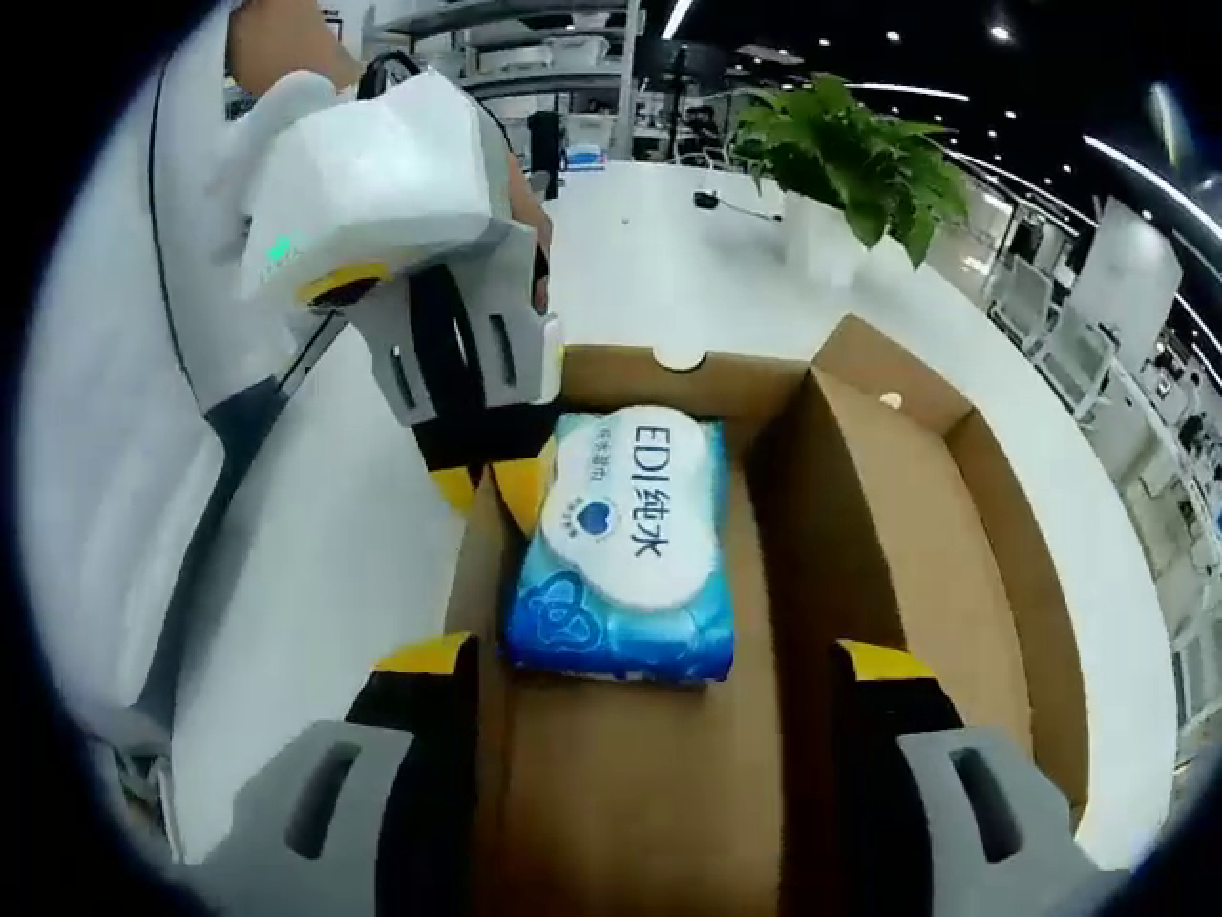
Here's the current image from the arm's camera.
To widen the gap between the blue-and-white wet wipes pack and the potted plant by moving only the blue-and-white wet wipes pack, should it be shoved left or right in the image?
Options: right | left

left

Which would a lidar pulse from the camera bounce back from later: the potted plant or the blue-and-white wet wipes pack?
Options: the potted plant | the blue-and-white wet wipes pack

the potted plant

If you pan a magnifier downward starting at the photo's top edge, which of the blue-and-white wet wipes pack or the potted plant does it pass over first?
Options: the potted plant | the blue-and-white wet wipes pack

the potted plant

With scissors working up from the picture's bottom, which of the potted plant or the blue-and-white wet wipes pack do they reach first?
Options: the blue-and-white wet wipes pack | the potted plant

the blue-and-white wet wipes pack

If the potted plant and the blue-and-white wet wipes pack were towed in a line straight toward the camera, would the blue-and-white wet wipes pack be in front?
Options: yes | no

yes

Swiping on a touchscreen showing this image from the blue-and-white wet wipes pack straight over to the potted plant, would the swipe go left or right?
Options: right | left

right

